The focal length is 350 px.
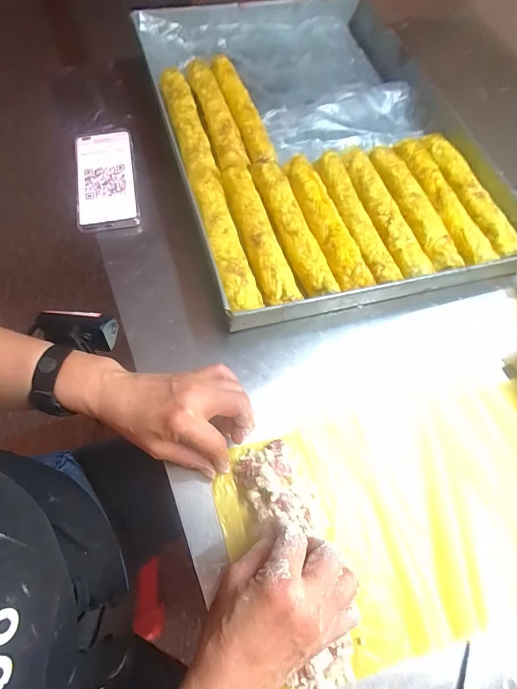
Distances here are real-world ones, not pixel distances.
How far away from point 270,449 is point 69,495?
21.1cm

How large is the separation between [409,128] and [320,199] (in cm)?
24.7

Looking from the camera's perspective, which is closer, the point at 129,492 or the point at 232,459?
the point at 232,459

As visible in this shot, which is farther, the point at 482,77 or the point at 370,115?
the point at 482,77

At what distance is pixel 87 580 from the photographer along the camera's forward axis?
0.27 meters

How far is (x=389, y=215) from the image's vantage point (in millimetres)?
471

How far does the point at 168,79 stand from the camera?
21.58 inches

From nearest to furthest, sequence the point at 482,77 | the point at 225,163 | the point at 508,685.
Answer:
the point at 508,685 < the point at 225,163 < the point at 482,77

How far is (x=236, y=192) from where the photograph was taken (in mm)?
475

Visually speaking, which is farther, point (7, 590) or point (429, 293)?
point (429, 293)

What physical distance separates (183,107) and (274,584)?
580 millimetres

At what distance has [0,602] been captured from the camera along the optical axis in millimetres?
148

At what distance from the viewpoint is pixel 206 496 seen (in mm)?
323

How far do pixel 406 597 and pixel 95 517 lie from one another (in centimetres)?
30.6

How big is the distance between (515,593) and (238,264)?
416 millimetres

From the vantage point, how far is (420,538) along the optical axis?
1.017 ft

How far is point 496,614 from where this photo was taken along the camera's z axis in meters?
0.30

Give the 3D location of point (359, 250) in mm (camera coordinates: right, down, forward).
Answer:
(114, -105, 444)

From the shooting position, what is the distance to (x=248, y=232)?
43.8 cm

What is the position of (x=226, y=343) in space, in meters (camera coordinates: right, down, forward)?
(-0.039, 0.003, 0.404)

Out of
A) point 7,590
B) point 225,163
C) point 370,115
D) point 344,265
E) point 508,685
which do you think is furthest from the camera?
point 370,115

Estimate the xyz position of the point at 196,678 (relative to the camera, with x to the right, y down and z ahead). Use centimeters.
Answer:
(-4.0, 21.4, 19.6)

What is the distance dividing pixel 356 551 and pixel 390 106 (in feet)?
2.06
